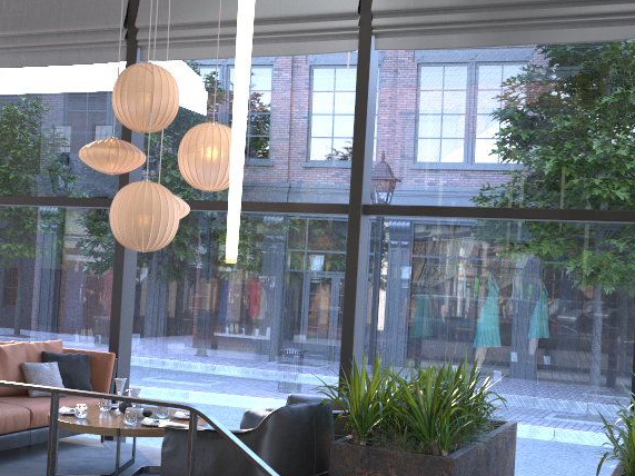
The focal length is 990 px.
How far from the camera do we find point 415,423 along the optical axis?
5.36 meters

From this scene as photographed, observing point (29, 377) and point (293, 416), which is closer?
point (293, 416)

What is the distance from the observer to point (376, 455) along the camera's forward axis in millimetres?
5381

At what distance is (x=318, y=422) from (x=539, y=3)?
342cm

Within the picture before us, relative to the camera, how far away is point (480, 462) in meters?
5.86

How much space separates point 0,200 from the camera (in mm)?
8759

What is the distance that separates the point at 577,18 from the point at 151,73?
295 centimetres

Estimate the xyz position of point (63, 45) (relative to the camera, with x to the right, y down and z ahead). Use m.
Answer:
(-2.21, -1.68, 8.56)

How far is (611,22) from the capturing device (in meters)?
6.90

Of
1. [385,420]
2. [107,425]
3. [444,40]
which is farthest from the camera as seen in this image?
[444,40]

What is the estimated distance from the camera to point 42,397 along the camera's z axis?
7.54 meters

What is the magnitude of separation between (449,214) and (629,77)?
60.6 inches

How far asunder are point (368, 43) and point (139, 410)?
3200mm

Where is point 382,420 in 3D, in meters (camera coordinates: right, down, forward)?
(0.37, 1.04, 5.60)

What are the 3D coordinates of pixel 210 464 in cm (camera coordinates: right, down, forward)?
(-58, 124, 534)

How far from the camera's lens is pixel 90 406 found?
278 inches

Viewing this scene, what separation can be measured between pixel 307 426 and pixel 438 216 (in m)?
2.33

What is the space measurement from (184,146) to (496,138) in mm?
2286

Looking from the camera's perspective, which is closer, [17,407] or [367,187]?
[17,407]

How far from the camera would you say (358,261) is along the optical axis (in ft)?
24.4

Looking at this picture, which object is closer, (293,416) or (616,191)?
(293,416)

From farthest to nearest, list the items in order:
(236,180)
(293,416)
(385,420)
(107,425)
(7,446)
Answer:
(7,446) > (107,425) > (385,420) > (293,416) > (236,180)

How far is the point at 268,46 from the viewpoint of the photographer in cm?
785
